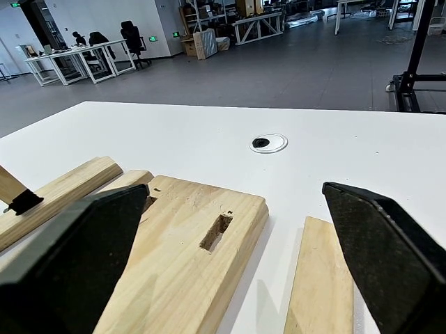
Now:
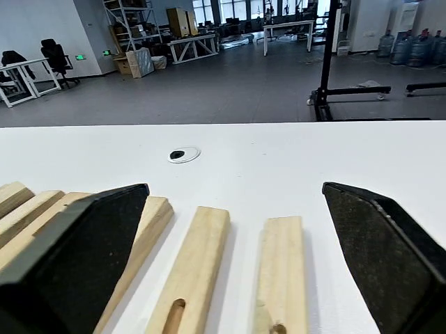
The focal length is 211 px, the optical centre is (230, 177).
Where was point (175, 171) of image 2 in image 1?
[261, 162]
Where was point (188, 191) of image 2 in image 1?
[280, 188]
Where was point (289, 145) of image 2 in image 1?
[412, 142]
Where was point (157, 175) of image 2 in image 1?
[241, 164]
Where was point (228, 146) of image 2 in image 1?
[323, 137]
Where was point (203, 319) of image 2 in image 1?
out of view
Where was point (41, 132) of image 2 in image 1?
[124, 109]
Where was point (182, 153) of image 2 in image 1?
[267, 141]
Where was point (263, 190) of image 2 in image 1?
hidden
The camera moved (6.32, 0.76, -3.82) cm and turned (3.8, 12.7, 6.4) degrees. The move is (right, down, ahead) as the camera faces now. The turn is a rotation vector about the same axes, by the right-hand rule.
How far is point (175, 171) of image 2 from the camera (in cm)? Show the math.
Match in image 1: (261, 162)
Lens distortion: small
With the camera's turn undone = (261, 162) rotated by (-3.8, -12.7, -6.4) degrees = (213, 175)
Parallax in x = 213 - 175 = 38 px
Pixels from centre = 213 - 230 = -17 px
Depth = (focal length * move right - pixels from centre * move ahead) / parallax = (211 * 6.32 - (-17) * (-3.82)) / 38 = (1333.52 - 64.94) / 38 = 1268.58 / 38 = 33.4 cm
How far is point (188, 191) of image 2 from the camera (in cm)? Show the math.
Match in image 1: (280, 188)
Lens distortion: small
With the camera's turn undone = (280, 188) rotated by (-3.8, -12.7, -6.4) degrees = (234, 199)
Parallax in x = 234 - 188 = 46 px
Pixels from centre = 234 - 230 = 4 px
Depth = (focal length * move right - pixels from centre * move ahead) / parallax = (211 * 6.32 - 4 * (-3.82)) / 46 = (1333.52 - (-15.28)) / 46 = 1348.8 / 46 = 29.3 cm
